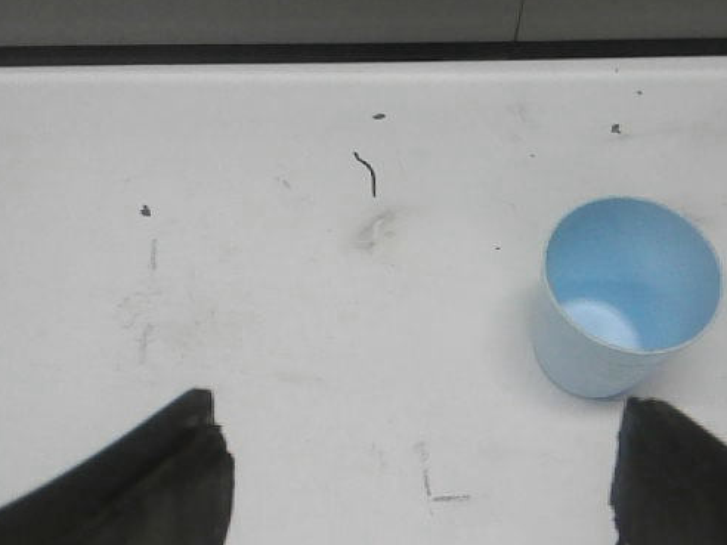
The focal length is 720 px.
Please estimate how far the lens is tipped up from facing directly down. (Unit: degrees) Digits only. 30
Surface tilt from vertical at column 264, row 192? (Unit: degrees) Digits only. 90
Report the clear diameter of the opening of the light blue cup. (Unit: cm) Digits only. 7
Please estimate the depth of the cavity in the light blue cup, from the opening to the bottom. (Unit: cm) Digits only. 8
